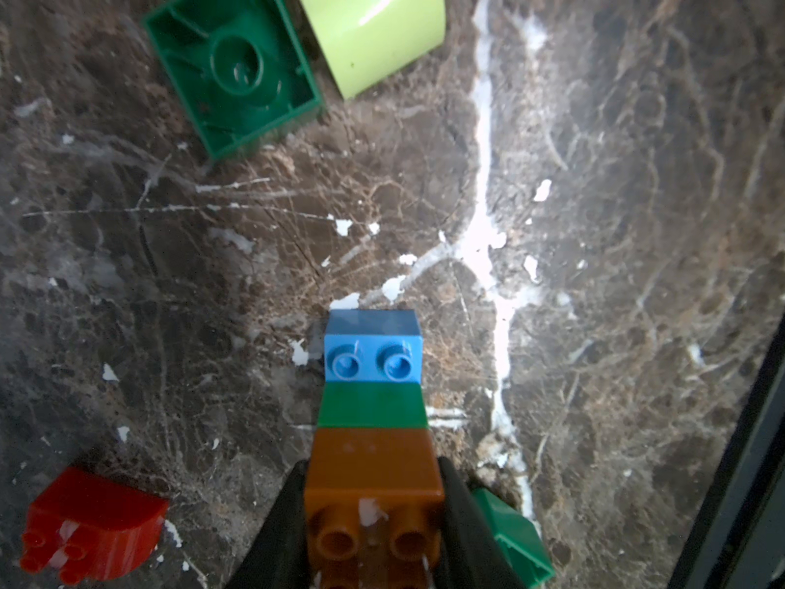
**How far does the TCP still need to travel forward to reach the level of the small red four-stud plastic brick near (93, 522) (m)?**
0.02 meters

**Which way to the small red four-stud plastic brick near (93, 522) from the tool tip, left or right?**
Left

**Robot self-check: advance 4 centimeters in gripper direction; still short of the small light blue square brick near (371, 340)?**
No

